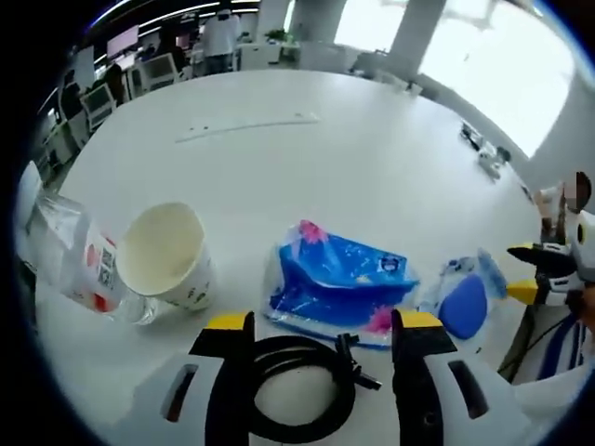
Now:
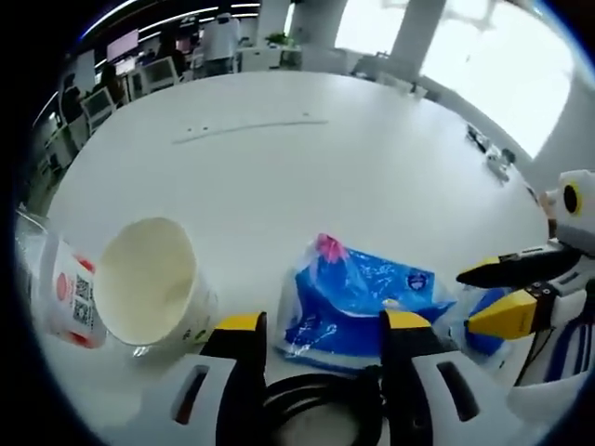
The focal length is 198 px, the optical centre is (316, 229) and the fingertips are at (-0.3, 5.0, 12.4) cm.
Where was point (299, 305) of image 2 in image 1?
[282, 277]
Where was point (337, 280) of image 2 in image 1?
[316, 258]
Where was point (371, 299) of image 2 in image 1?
[346, 276]
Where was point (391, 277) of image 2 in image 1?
[366, 259]
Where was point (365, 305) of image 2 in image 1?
[340, 280]
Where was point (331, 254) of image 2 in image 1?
[311, 236]
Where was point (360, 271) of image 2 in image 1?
[337, 252]
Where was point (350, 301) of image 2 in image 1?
[326, 275]
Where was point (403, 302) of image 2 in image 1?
[376, 280]
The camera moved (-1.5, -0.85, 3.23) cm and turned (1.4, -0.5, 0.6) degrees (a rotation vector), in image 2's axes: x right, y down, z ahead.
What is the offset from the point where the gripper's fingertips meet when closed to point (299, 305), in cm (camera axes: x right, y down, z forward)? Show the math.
In image 1: (282, 277)
Lens distortion: too large to triangulate
Depth by eye ~ 13.5 cm
Right of the camera ~ -1.3 cm
Down from the camera ~ 5.5 cm
Offset = (right, down, depth) - fingertips = (-1.3, 5.5, 13.5) - (-0.3, 5.0, 12.4) = (-1.0, 0.5, 1.1) cm
Would closing now pinch that exact spot? maybe
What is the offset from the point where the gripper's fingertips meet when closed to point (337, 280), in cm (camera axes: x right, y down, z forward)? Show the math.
In image 1: (316, 258)
Lens distortion: small
Corrected for the turn = (316, 258) rotated by (-1.4, 0.5, -0.6) degrees = (318, 263)
Disparity in x = 318 - 337 = -19 px
Pixels from centre = 318 - 316 = 2 px
Depth = (focal length * move right - pixels from centre * move ahead) / disparity = (198 * (-1.5) - 2 * 3.23) / (-19) = (-297 - 6.46) / (-19) = -303.46 / (-19) = 16.0 cm
Right of the camera = (x - centre x) * depth / focal length = (337 - 316) * 16.0 / 198 = 1.7 cm
Down from the camera = (y - centre y) * depth / focal length = (280 - 229) * 16.0 / 198 = 4.1 cm
Offset = (right, down, depth) - fingertips = (1.7, 4.1, 16.0) - (-0.3, 5.0, 12.4) = (2.0, -0.9, 3.6) cm
Would closing now pinch that exact spot? no
